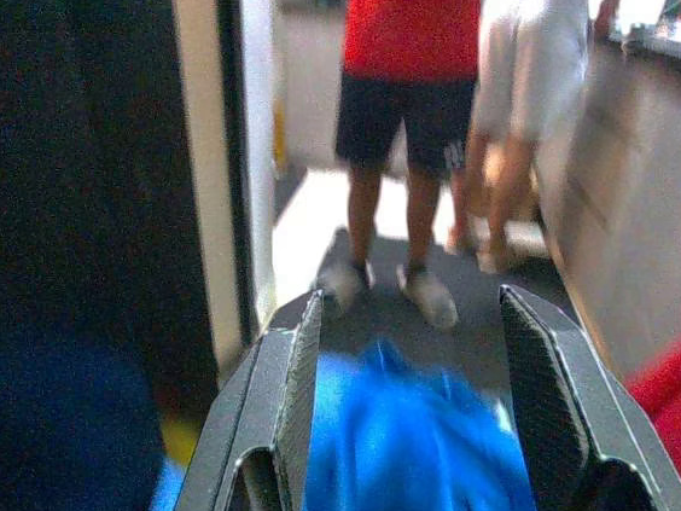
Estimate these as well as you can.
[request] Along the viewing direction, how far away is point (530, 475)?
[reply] About 84 millimeters.
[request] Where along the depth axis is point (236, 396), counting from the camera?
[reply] About 77 millimeters.
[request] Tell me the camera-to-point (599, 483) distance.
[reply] About 67 millimeters.
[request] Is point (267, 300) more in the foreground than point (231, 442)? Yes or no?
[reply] No.
